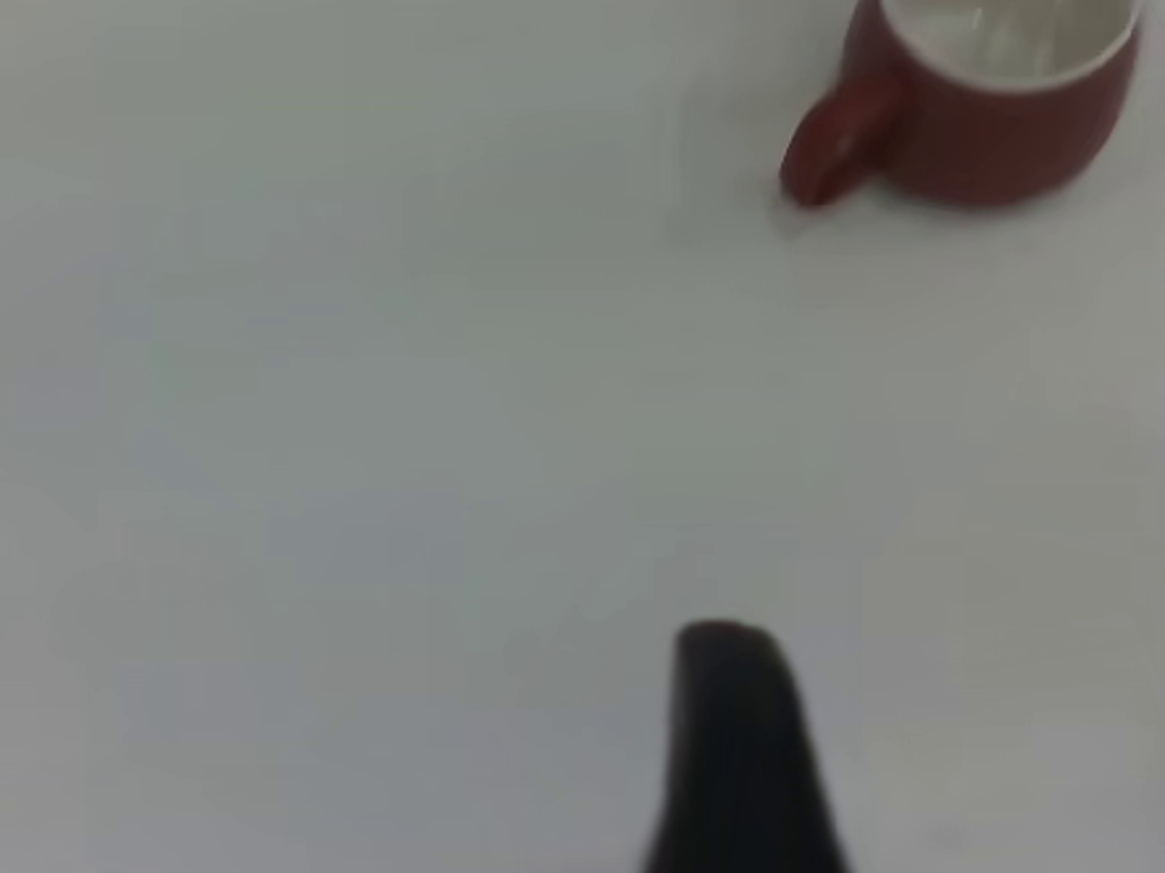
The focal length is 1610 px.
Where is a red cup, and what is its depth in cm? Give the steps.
Position in the image: (992, 43)
Opposite edges: (855, 12), (1112, 134)
Span in the image = √((1112 - 855)² + (134 - 12)²) = 284 px
Physical span ≈ 9.2 cm
Distance = focal length × physical span / span in the image = 1610 × 9.2 / 284 = 52.2 cm
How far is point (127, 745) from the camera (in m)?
0.544
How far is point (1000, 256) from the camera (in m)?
0.561
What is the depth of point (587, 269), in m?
0.580
